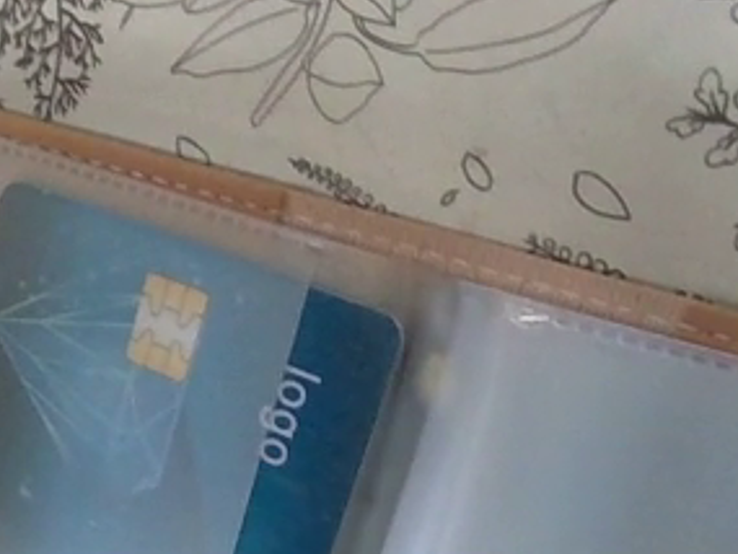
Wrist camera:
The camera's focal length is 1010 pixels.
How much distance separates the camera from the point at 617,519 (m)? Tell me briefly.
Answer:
Roughly 0.112 metres.
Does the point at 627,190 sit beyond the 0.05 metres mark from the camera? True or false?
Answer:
true
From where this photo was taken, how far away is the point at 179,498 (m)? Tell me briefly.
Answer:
Somewhere near 0.121 metres.
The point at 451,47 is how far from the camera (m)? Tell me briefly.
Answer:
Looks like 0.116 metres.
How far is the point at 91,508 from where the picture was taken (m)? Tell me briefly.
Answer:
0.125 metres or so.
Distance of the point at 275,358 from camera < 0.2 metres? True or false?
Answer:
true
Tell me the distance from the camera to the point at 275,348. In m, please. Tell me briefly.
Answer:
Approximately 0.118 metres.
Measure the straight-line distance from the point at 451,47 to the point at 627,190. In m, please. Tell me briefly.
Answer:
Roughly 0.025 metres in a straight line.
